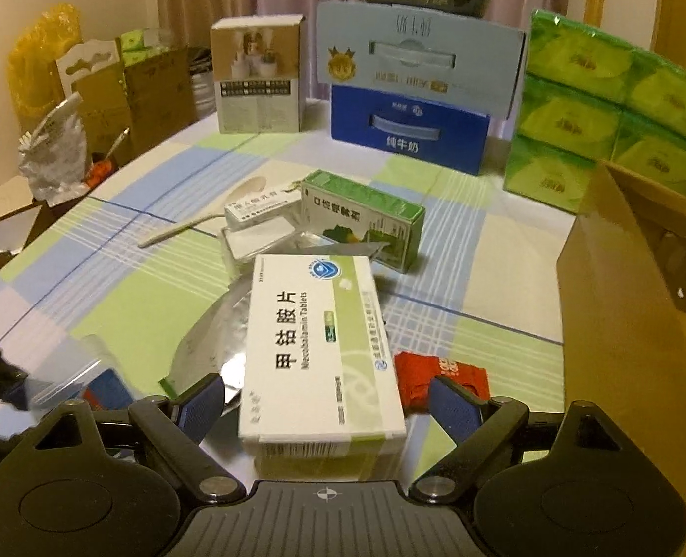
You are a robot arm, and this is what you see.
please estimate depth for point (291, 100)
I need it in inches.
About 20.4 in.
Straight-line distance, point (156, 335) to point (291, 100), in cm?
It's about 41.1 cm.
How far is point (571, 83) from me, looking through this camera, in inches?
Depth: 13.2 in.
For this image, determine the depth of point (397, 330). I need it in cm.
About 28.7 cm.
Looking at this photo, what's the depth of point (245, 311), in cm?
22.6 cm.
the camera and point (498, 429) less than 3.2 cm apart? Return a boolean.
false
